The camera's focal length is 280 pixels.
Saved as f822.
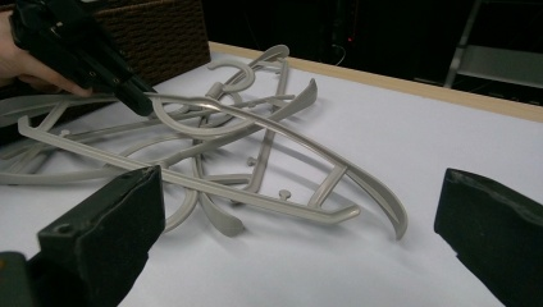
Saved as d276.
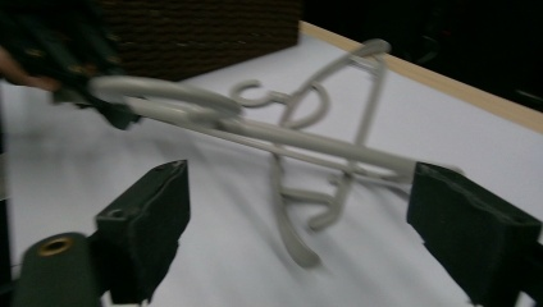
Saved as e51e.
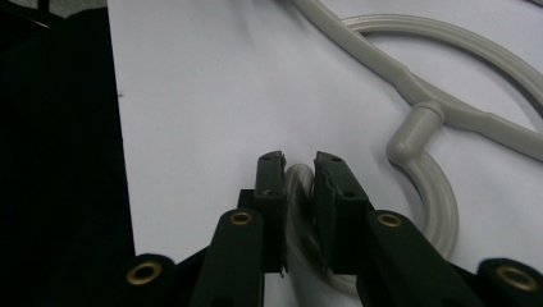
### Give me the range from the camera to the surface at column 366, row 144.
0.123 m.

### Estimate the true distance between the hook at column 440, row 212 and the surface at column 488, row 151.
0.047 m.

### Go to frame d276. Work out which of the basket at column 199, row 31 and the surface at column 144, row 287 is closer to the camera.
The surface at column 144, row 287.

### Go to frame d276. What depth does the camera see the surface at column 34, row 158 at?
0.306 m.

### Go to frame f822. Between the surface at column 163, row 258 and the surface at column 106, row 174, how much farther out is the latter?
0.075 m.

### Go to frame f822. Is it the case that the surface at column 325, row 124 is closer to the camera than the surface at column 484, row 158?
No.

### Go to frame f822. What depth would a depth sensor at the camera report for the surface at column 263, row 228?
0.234 m.

